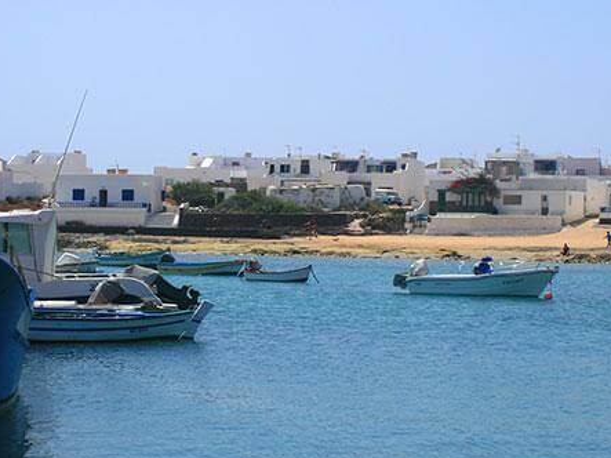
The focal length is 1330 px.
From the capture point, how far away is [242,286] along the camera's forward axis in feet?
186

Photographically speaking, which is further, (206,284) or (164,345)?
(206,284)

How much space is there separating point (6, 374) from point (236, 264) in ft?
145

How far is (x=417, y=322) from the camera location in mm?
40536

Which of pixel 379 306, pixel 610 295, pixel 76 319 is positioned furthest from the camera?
pixel 610 295

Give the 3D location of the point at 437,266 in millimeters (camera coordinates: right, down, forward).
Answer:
(7002, 2013, 70806)

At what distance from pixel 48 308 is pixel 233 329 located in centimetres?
791

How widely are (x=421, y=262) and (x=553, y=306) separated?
771 centimetres

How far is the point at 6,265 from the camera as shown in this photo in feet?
53.5

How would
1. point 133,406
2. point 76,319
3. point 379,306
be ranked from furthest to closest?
point 379,306
point 76,319
point 133,406

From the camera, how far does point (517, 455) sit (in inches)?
689

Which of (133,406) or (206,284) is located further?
(206,284)

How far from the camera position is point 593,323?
136 ft

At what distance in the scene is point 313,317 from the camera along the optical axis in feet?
135

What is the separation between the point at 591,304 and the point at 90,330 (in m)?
25.9

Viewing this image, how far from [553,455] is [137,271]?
18.9 meters

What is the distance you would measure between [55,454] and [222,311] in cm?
2647

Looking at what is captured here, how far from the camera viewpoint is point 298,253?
79191 mm

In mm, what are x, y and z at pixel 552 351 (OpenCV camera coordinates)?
(6022, 2982, 32691)

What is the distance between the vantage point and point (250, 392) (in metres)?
23.4

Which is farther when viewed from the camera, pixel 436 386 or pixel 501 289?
pixel 501 289

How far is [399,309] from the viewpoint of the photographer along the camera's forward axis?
45.3 meters

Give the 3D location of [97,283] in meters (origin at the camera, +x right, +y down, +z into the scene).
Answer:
(-5.12, 1.34, 32.68)
